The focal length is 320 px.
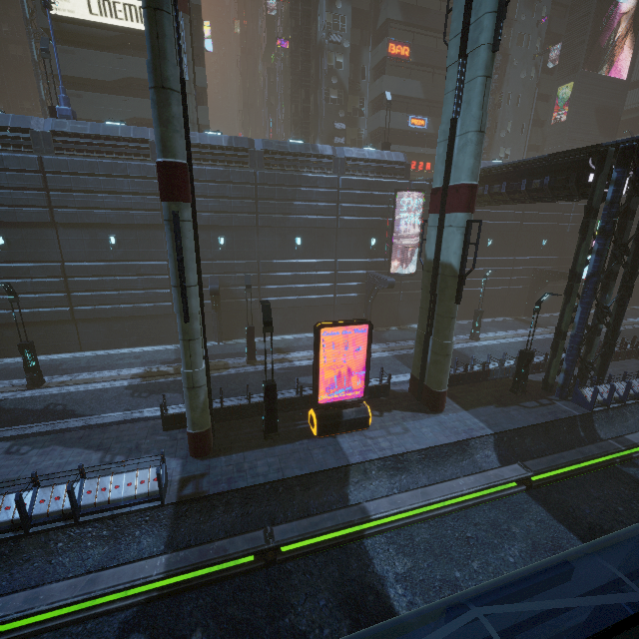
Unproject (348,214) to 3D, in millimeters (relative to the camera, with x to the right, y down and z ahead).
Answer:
(2231, -7979, 24203)

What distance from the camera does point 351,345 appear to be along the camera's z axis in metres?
23.6

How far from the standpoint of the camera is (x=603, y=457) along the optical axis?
45.4ft

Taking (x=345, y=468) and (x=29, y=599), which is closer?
(x=29, y=599)

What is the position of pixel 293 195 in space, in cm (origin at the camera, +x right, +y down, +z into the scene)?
(-187, -880, 2261)

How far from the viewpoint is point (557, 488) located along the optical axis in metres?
12.4

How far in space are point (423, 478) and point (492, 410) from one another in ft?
18.8

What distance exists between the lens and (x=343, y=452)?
494 inches

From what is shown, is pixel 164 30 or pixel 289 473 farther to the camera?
pixel 289 473

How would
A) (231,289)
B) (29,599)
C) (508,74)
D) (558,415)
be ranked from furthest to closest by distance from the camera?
(508,74) → (231,289) → (558,415) → (29,599)

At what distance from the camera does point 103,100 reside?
2698cm

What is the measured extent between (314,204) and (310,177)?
71.5 inches

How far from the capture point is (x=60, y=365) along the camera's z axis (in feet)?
63.6

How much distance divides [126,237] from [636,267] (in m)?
28.3

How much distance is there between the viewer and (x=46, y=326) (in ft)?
67.3

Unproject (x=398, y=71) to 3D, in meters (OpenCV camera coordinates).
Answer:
(7.92, -24.77, 31.89)

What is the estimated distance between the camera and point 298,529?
32.0ft

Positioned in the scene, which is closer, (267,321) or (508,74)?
(267,321)

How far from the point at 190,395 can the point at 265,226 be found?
14.7 metres

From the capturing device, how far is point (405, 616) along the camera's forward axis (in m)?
8.27

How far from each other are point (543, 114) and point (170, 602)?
59746 millimetres

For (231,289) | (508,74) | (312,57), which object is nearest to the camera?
(231,289)

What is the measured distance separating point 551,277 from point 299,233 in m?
23.9
